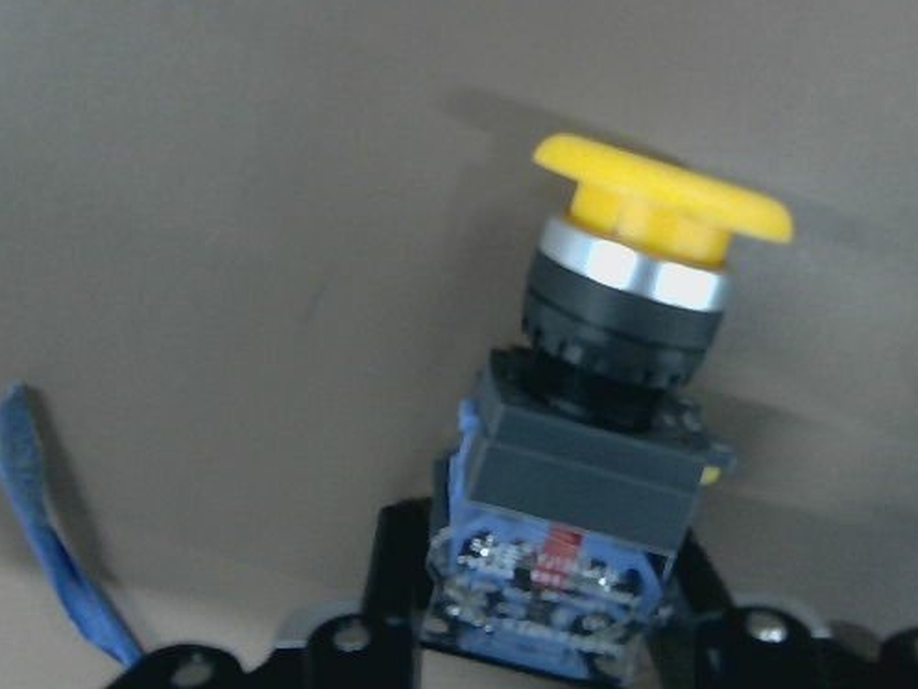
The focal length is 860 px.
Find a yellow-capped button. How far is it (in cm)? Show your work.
Location: (675, 213)
Endpoints: (645, 250), (673, 164)
Span in pixels = √((673 − 645)² + (250 − 164)²) = 90 px
Physical span ≈ 1.2 cm
Depth = focal length × physical span ÷ span in pixels = 860 × 1.2 ÷ 90 = 11.5 cm
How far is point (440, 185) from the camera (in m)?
0.144
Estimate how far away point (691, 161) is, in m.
0.146
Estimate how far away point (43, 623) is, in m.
0.150
